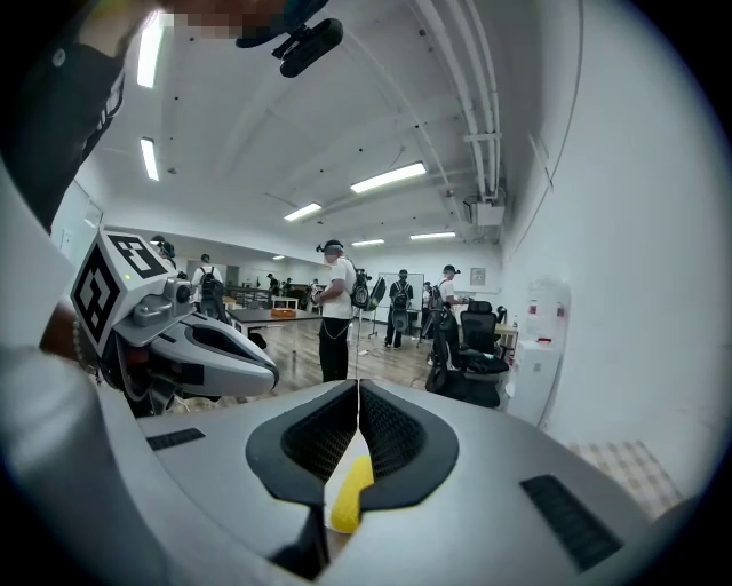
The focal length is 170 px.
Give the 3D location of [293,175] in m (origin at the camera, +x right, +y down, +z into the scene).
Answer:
(-1.457, -2.442, 3.040)

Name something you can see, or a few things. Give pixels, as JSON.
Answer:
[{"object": "corn", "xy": [350, 491]}]

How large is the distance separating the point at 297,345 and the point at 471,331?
287.3cm

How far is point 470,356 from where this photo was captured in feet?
4.925

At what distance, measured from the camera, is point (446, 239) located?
4.613m

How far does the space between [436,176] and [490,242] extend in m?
2.784

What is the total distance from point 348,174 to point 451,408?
3828 millimetres

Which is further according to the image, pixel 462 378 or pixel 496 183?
pixel 496 183

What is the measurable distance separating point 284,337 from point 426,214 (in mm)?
4421

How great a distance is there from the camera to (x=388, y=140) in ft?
7.117

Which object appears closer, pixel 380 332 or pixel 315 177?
pixel 315 177

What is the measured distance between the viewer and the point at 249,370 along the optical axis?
121mm

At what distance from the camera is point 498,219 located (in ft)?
8.809

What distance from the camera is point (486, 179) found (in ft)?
5.955

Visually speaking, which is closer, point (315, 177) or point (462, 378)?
point (462, 378)

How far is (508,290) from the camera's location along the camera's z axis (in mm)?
2975

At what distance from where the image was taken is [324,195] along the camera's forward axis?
3.692 meters

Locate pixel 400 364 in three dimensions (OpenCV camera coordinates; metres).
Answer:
(0.607, 1.161, 2.622)
